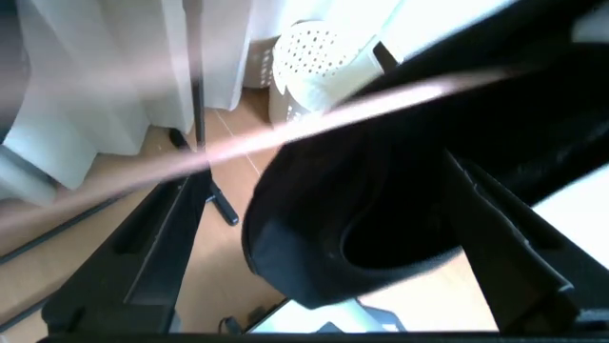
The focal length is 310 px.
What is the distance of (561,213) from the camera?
1150 millimetres

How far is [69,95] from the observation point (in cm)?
71.0

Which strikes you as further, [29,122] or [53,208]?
[53,208]

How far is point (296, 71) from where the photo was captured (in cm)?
116.9

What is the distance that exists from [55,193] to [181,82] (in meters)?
0.52

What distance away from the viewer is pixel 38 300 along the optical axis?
86.8cm

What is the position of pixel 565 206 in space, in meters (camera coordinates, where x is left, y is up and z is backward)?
(-0.970, -0.126, -1.127)

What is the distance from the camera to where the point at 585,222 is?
1.10 metres

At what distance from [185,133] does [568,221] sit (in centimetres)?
145.6

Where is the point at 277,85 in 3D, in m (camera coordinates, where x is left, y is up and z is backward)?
(0.078, 0.277, -0.990)

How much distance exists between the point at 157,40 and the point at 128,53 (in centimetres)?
8.2

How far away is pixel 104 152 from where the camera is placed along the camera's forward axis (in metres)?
1.00

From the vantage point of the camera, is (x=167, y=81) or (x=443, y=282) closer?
(x=167, y=81)

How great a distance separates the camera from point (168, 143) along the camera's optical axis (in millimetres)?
1105

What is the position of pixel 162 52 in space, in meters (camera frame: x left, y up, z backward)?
(0.330, 0.282, -0.729)

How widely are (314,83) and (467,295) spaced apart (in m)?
1.04

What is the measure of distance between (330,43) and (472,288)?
110.2cm

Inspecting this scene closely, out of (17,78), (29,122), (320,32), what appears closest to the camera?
(17,78)

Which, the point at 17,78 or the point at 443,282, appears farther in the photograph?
the point at 443,282

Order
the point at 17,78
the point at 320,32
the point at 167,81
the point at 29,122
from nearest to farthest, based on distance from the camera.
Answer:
the point at 17,78, the point at 29,122, the point at 167,81, the point at 320,32

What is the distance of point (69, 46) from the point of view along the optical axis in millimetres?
588

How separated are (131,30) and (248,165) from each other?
610mm

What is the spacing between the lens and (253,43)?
902mm
